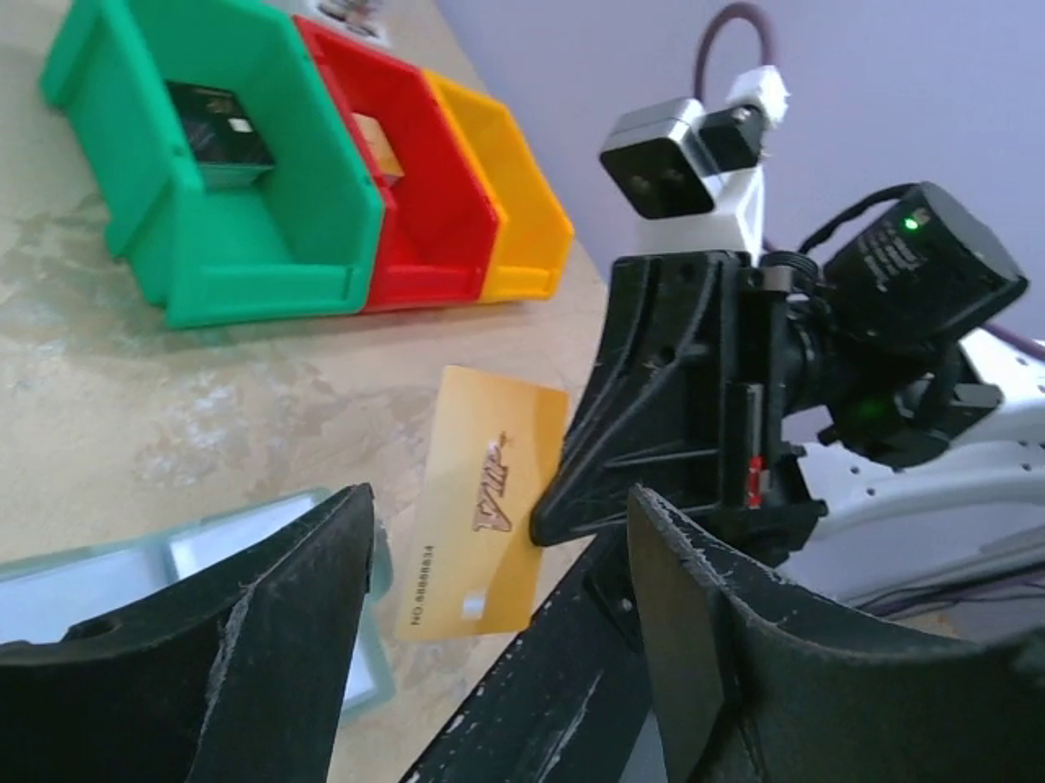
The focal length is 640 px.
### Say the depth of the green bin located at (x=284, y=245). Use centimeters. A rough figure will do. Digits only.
40

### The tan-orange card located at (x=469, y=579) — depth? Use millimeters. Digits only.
205

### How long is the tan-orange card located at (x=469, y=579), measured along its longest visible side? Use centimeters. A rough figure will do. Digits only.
8

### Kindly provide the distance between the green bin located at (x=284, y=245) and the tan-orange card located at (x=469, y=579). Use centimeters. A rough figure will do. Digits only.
28

